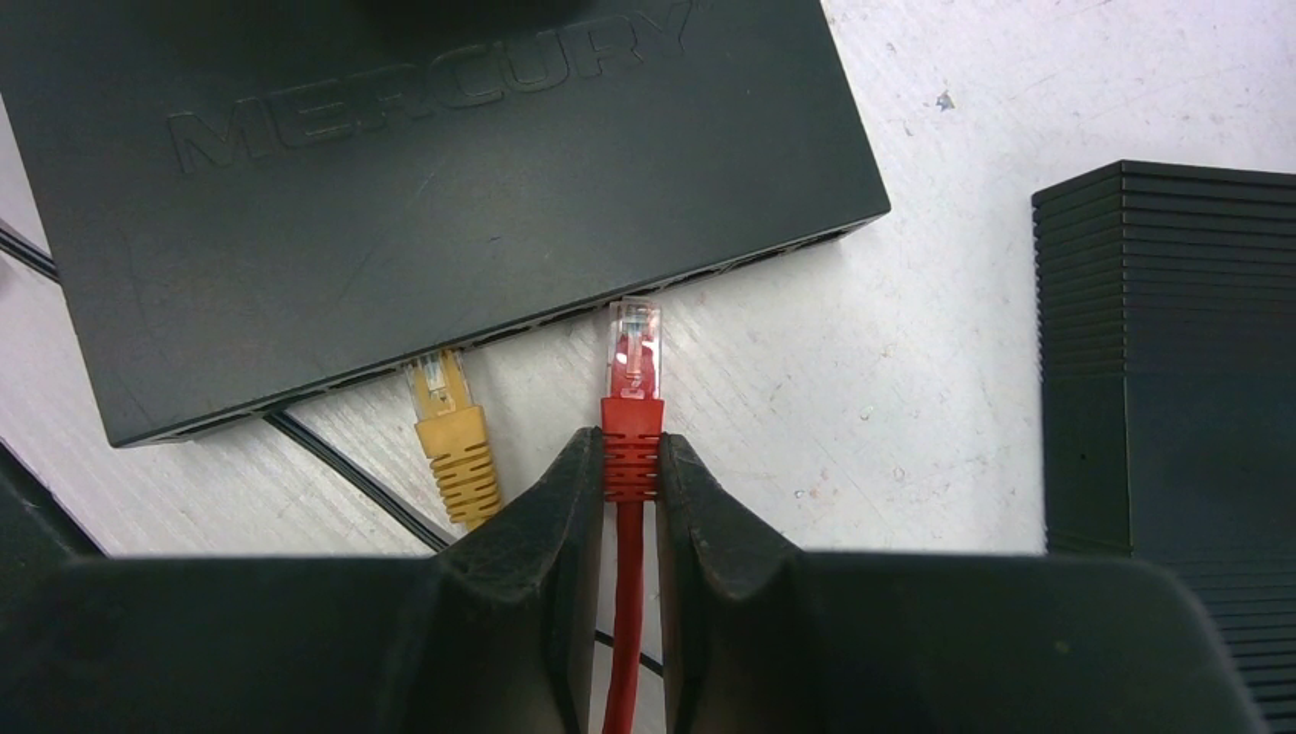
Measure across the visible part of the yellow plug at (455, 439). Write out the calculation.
True size ≈ 1.2 cm
Opposite edges: (425, 451), (485, 428)
Size in pixels = √((485 - 425)² + (451 - 428)²) = 64 px
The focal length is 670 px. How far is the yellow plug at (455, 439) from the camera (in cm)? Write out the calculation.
Depth = focal length × true size / size in pixels = 670 × 1.2 / 64 = 12.6 cm
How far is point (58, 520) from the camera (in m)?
0.137
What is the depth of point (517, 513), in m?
0.095
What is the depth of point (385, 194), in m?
0.127
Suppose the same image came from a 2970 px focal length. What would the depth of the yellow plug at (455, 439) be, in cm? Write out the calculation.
Depth = focal length × true size / size in pixels = 2970 × 1.2 / 64 = 55.7 cm
